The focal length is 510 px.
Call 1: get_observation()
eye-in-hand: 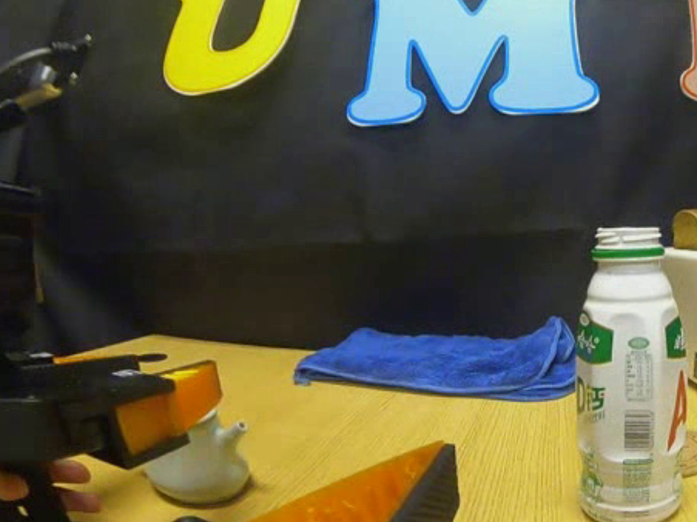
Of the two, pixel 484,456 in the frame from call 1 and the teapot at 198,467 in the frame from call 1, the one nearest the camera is the teapot at 198,467 in the frame from call 1.
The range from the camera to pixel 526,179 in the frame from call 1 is 59.6 centimeters.
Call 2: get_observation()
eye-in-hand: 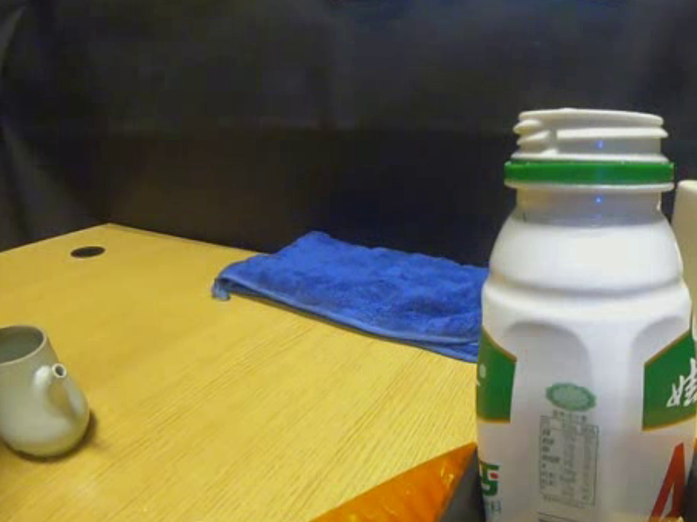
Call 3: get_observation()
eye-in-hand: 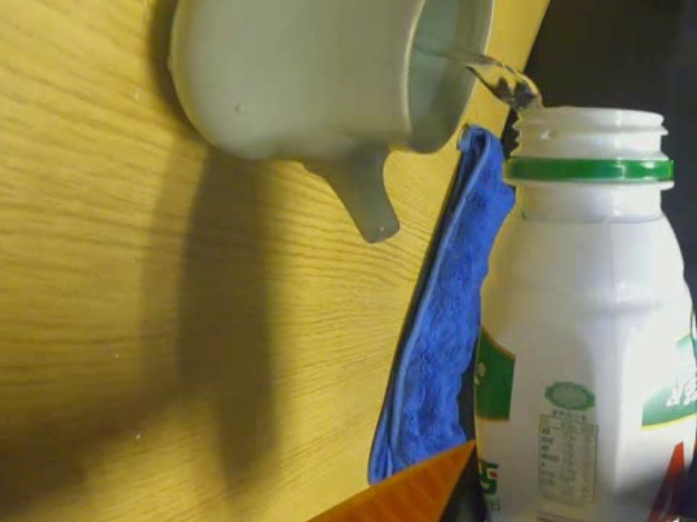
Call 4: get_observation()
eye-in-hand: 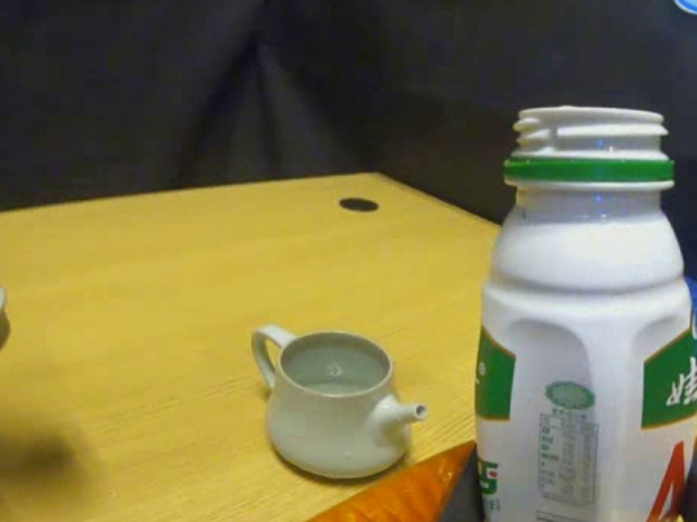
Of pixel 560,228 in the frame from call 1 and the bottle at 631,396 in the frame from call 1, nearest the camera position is the bottle at 631,396 in the frame from call 1.
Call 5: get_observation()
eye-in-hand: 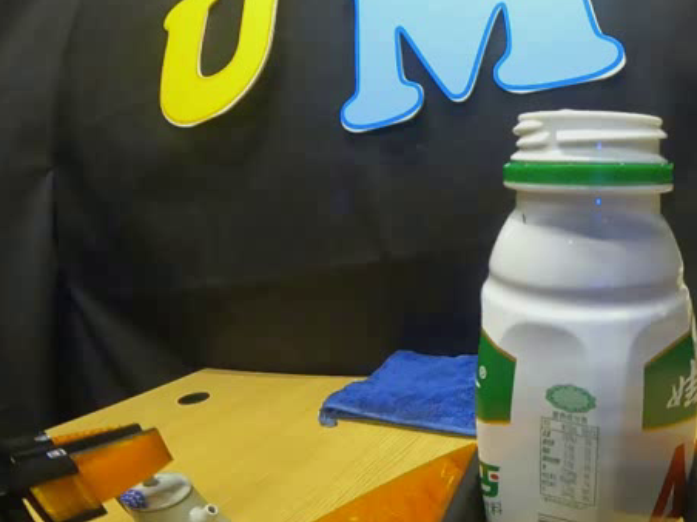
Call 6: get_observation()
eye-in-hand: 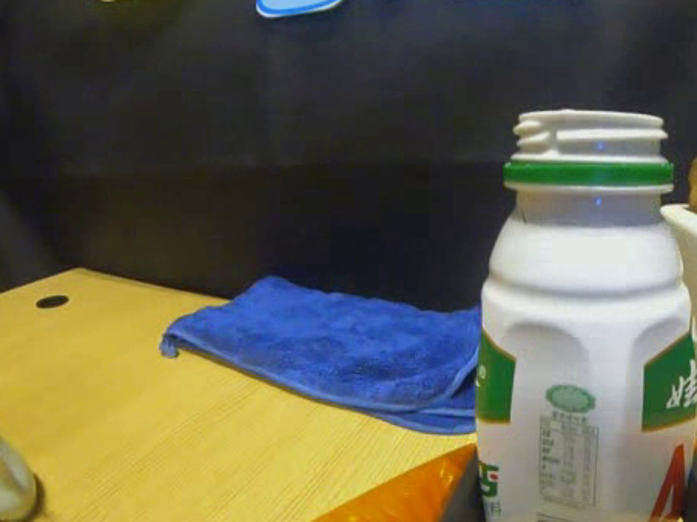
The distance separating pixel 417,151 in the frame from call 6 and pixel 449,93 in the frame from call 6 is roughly 6.8 centimeters.
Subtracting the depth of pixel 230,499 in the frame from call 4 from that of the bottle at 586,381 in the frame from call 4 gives -15.0 centimeters.
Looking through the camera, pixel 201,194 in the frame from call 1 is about 79.6 centimeters away.
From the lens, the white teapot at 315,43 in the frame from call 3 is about 8.5 centimeters away.
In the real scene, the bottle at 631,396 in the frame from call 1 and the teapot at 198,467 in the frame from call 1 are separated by 27.4 centimeters, point to point.
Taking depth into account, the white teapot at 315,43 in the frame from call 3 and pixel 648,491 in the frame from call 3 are 12.8 centimeters apart.
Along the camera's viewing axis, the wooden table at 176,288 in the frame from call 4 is 44.5 centimeters out.
